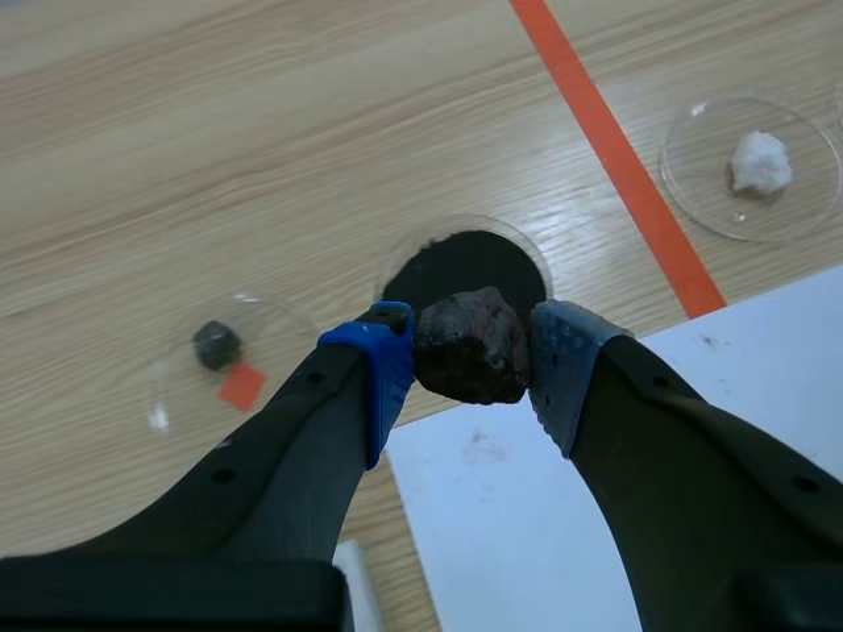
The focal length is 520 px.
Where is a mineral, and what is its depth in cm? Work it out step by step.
Pixel: (473, 345)
Endpoints: (414, 345), (528, 345)
Apparent size = 528 - 414 = 114 px
True size: about 3.1 cm
Depth = focal length * true size / apparent size = 520 * 3.1 / 114 = 14.1 cm
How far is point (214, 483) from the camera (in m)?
0.07
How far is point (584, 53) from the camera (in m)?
0.31
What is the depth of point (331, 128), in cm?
31.2
